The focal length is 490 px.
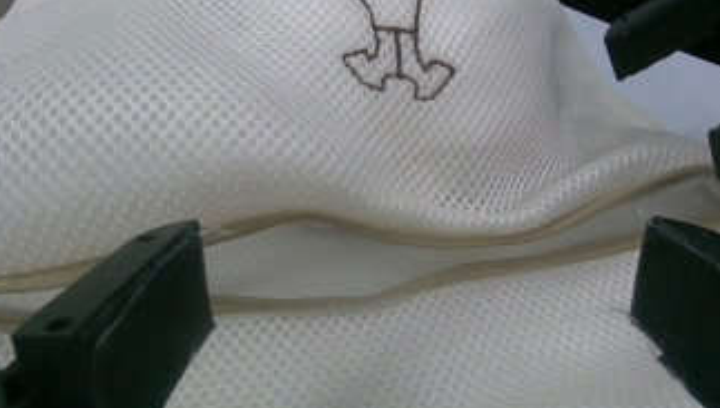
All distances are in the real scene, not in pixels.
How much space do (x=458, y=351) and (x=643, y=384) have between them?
0.201 feet

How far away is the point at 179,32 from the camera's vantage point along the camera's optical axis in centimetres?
18.2

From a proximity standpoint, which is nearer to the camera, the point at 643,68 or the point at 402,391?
the point at 402,391

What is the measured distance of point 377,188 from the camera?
0.576 ft

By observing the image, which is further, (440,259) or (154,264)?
(440,259)

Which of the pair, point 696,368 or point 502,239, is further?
point 502,239

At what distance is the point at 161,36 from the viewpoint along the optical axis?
0.584 ft

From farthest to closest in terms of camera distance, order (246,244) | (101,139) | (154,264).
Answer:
1. (246,244)
2. (101,139)
3. (154,264)

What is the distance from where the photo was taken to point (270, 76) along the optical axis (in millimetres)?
176

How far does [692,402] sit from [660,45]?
14.9 centimetres

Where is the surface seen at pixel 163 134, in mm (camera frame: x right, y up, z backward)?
(-62, 22, -154)

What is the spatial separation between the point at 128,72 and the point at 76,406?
0.13 metres

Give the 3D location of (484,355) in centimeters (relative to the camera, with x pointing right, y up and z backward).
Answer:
(4.3, -5.2, -16.5)

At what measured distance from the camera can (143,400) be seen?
73mm

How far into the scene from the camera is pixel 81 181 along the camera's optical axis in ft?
0.49

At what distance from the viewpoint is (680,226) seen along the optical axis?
0.288ft

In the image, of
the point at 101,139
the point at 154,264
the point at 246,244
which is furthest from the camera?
the point at 246,244

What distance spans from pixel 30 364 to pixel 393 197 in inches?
5.10

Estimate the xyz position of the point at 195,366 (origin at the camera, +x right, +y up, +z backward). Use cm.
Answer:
(-5.3, -5.2, -15.5)

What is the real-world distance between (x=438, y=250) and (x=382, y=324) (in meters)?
0.04

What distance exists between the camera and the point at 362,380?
157mm

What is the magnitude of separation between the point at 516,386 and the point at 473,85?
11.6cm

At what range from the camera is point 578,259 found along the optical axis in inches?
7.77
